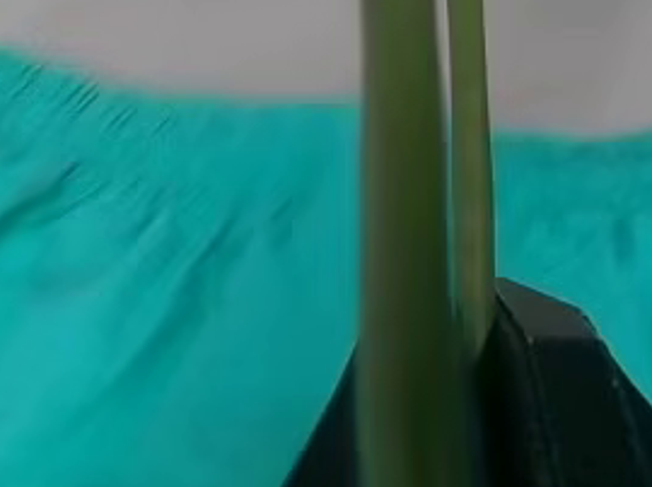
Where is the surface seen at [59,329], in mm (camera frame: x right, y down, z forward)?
(-56, 18, 202)

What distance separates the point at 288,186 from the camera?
0.213m

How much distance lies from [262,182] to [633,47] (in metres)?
0.114

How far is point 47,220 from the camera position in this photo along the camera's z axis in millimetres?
214

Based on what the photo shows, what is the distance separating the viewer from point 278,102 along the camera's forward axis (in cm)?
22.6

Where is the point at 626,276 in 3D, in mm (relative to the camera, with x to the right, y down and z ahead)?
(63, 7, 198)

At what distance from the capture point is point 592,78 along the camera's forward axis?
0.828 ft

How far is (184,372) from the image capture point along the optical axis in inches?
7.67

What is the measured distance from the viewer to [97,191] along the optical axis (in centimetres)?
21.6

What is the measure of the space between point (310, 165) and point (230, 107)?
0.027m

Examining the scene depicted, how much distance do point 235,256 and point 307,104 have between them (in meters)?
0.043

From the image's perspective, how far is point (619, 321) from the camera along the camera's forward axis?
193 mm

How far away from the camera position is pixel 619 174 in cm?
21.3

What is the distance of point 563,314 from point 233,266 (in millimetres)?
131

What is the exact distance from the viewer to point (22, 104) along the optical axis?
226 millimetres

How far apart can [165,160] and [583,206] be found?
0.310 feet

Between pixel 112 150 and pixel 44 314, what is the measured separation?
0.137ft

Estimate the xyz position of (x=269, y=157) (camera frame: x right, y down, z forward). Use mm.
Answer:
(-13, -20, 218)
